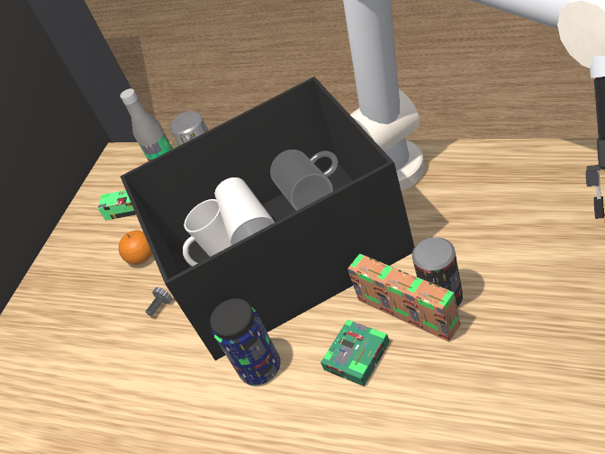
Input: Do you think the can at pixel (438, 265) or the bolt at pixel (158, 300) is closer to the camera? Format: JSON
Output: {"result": "can"}
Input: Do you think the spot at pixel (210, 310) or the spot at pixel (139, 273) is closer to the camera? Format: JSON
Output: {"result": "spot at pixel (210, 310)"}
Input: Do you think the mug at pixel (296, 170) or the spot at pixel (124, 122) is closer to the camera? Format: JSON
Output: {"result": "mug at pixel (296, 170)"}
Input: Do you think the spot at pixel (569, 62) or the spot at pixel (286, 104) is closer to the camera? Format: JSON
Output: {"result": "spot at pixel (286, 104)"}
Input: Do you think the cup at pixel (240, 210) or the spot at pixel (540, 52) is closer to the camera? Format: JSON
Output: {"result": "cup at pixel (240, 210)"}
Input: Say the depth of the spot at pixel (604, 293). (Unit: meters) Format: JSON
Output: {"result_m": 1.15}
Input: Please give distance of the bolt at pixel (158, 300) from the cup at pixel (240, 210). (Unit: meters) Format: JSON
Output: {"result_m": 0.30}
